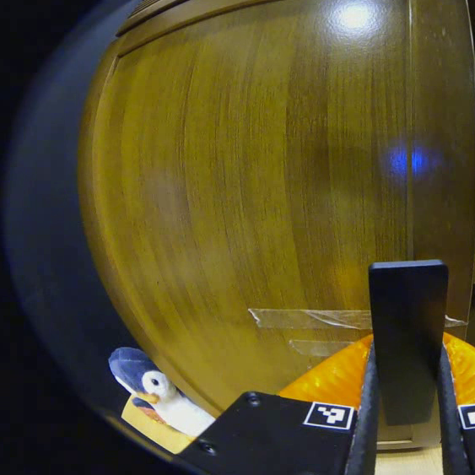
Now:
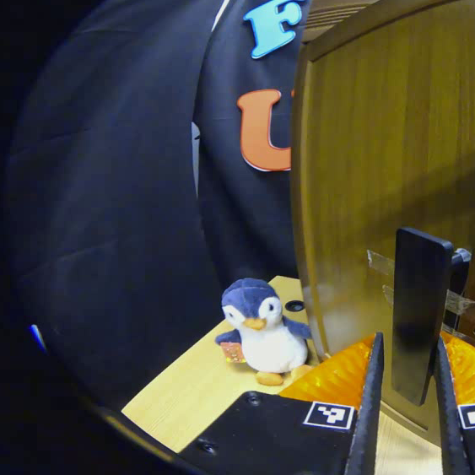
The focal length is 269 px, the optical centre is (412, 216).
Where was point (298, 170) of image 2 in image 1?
[94, 212]
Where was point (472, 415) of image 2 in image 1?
on the gripper
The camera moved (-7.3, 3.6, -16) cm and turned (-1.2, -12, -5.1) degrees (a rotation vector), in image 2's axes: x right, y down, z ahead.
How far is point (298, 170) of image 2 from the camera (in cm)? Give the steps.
Match in image 1: (94, 212)
Lens distortion: too large to triangulate
Depth ≈ 29.3 cm
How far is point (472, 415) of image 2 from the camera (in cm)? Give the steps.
Match in image 1: it moves with the camera, so can't triangulate
Depth ≈ 5.7 cm
